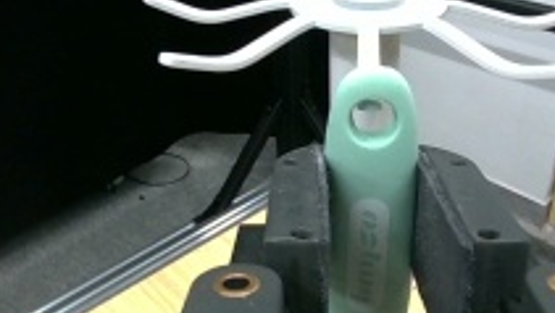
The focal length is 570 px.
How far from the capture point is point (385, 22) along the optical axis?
0.425 feet

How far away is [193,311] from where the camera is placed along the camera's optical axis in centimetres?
6.6

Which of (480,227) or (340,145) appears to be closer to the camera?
(480,227)

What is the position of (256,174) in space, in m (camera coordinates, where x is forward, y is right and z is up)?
(2.037, -0.069, -0.065)

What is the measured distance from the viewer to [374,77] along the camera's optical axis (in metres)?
0.09

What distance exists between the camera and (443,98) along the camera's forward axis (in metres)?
1.68

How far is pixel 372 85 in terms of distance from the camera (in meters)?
0.09

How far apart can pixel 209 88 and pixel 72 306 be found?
0.82m

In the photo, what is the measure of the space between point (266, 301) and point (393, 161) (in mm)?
41

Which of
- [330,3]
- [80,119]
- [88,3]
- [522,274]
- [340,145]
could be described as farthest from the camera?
[80,119]

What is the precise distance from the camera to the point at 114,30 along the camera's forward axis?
5.210 ft

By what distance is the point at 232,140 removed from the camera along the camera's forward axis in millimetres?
2160

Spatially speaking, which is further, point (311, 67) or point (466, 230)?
point (311, 67)

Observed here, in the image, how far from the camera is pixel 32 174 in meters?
1.59

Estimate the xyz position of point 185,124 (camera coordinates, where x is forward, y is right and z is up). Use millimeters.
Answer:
(1916, -299, 104)

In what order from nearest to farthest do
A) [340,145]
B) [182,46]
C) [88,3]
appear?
[340,145] → [88,3] → [182,46]

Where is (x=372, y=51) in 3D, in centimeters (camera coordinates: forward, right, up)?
(9.8, 1.7, 1.8)

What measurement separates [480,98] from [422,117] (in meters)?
0.22

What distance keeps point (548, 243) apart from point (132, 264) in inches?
44.91

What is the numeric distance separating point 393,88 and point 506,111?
1.58 meters

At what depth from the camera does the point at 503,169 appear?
162.2 centimetres

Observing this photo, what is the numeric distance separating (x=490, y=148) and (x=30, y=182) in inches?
50.85

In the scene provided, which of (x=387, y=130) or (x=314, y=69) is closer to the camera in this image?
(x=387, y=130)
